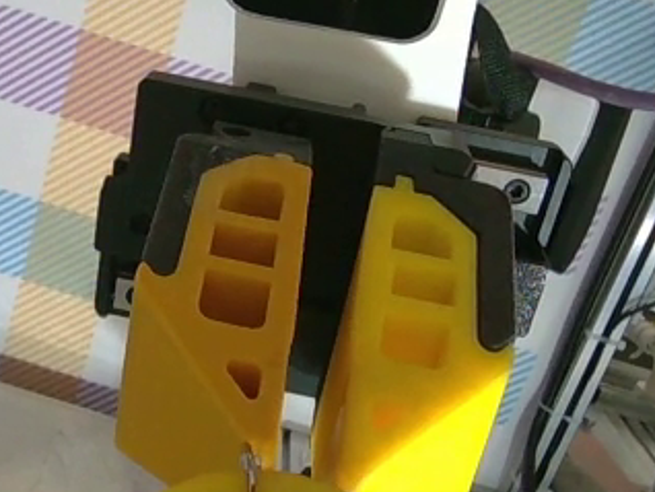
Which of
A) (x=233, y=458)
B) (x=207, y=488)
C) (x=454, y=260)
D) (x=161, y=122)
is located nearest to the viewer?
(x=207, y=488)

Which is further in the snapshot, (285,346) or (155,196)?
(155,196)

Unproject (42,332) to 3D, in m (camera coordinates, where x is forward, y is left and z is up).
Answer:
(0.826, 0.299, -0.091)

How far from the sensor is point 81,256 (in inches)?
31.64

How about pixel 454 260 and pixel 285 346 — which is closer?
pixel 285 346

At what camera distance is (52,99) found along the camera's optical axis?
753 millimetres

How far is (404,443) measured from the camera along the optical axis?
0.11 m

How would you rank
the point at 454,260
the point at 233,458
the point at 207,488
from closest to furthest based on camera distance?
the point at 207,488, the point at 233,458, the point at 454,260

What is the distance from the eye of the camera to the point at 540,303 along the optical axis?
83.6 cm

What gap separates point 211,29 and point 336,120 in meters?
0.61

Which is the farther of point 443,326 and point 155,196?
point 155,196

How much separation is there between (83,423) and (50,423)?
0.03 meters

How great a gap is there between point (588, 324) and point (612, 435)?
1.222ft

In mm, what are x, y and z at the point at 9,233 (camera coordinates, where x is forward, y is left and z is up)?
(793, 322, 12)

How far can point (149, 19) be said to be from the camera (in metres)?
0.73

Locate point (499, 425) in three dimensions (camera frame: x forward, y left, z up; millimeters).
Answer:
(870, -177, -185)

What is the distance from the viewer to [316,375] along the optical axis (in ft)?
0.60

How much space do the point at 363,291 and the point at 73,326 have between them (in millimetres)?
751

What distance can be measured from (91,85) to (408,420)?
70.0cm

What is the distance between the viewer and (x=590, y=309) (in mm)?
824

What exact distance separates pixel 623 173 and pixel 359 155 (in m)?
0.69

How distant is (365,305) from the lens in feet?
0.42

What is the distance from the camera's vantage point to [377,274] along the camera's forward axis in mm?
133
